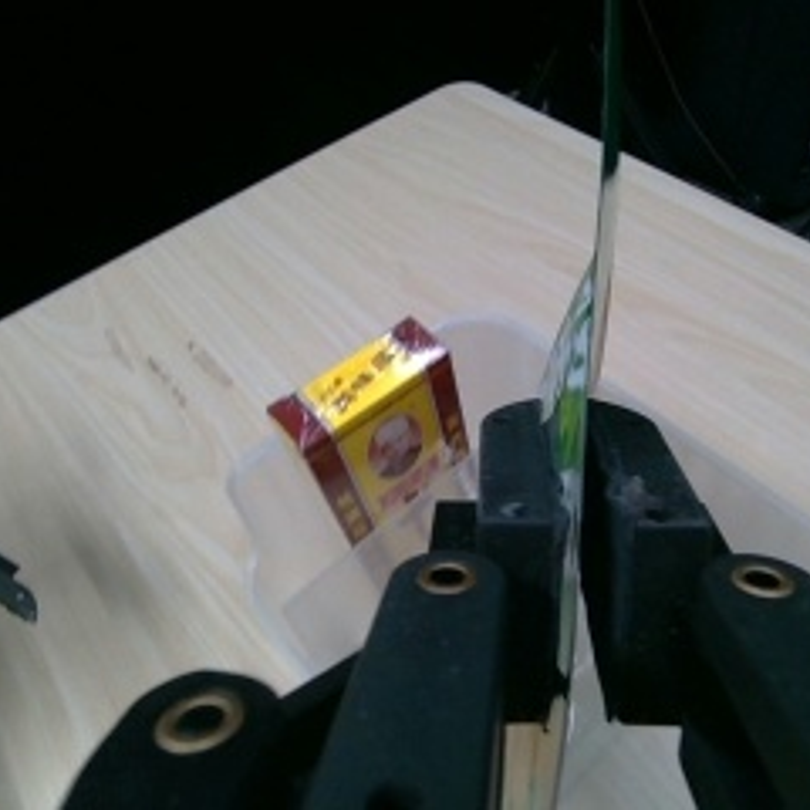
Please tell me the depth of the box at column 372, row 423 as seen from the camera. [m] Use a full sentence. From the viewpoint of this photo, the box at column 372, row 423 is 0.239 m away.
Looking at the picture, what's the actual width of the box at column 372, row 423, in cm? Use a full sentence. A gripper closing on the box at column 372, row 423 needs an opening of about 5.6 cm.
